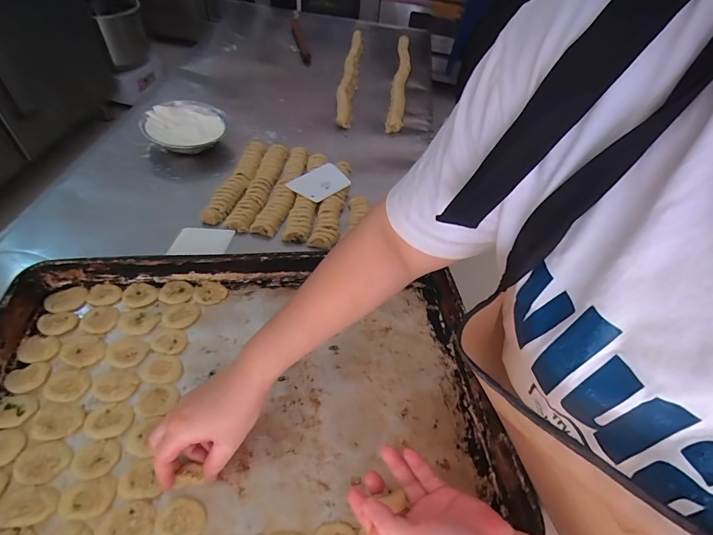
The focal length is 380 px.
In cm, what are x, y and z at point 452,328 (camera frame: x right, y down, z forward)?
(14.0, 8.9, 55.5)

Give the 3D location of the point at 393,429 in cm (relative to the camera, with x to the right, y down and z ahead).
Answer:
(4.6, 19.9, 46.6)

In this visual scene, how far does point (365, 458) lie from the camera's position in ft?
1.441

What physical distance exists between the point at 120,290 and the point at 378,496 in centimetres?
44.9

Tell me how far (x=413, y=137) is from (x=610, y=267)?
0.912 m

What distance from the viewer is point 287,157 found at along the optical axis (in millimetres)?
941

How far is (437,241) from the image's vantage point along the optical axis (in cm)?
34.5

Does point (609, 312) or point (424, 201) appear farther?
point (424, 201)

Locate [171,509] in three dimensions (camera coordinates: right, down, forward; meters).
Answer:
(-0.188, 0.246, 0.387)

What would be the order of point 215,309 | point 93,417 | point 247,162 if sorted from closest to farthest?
point 93,417 < point 215,309 < point 247,162

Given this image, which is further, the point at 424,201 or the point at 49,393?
the point at 49,393

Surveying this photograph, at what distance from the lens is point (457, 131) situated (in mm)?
274

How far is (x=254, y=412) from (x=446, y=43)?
2.687m

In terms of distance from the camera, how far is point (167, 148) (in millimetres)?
897

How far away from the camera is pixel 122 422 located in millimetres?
440

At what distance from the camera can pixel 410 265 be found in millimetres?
414

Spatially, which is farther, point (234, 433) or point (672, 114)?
point (234, 433)

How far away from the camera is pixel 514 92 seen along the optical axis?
0.225 metres

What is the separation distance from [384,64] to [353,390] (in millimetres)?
1154

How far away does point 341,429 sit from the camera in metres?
0.463

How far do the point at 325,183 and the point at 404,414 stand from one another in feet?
1.784

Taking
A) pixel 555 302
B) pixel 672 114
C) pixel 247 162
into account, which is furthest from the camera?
pixel 247 162

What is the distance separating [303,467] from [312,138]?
2.624 ft
